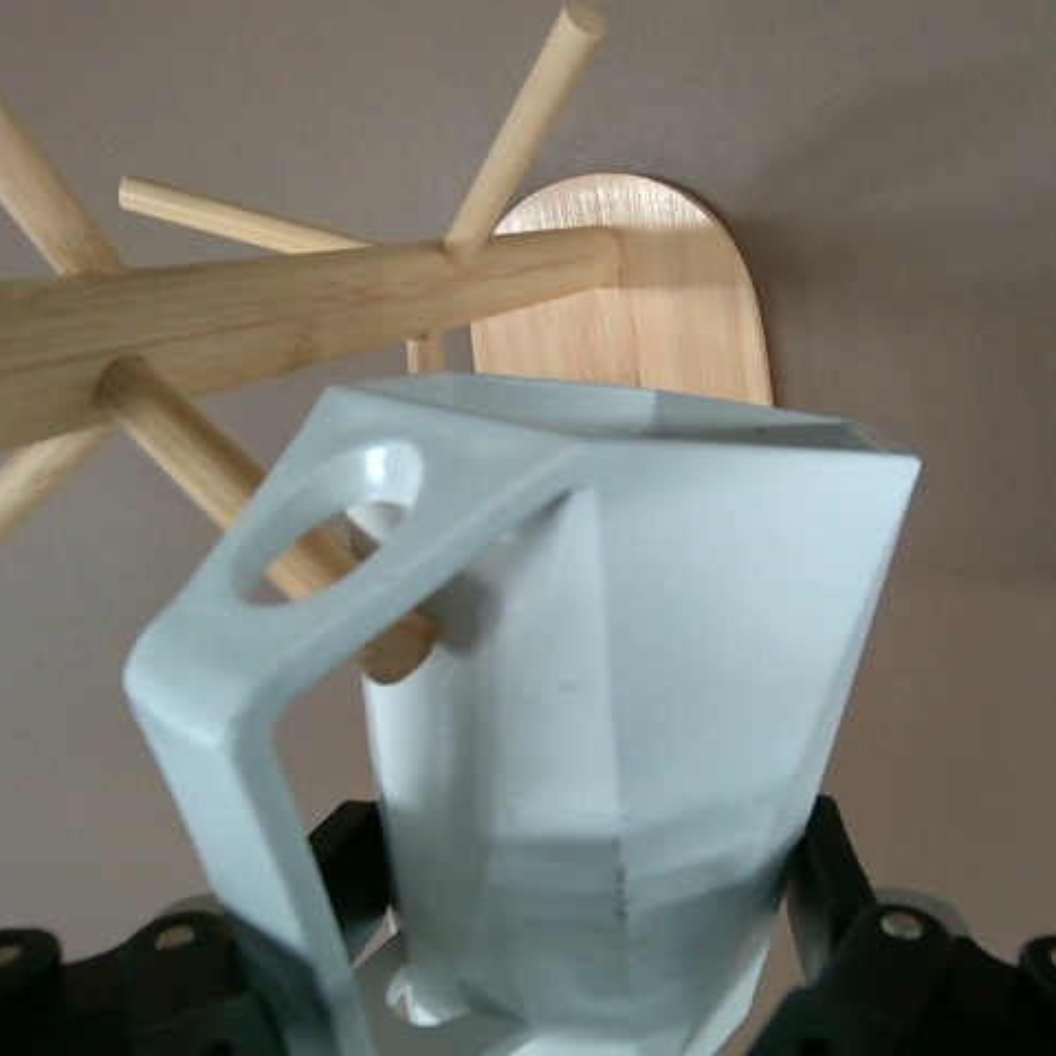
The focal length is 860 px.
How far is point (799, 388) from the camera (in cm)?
35.5
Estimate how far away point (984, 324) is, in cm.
32.4
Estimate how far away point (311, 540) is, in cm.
10.9
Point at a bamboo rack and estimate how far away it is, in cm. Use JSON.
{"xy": [212, 328], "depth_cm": 15.5}
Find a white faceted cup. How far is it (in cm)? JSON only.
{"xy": [630, 661], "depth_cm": 10.3}
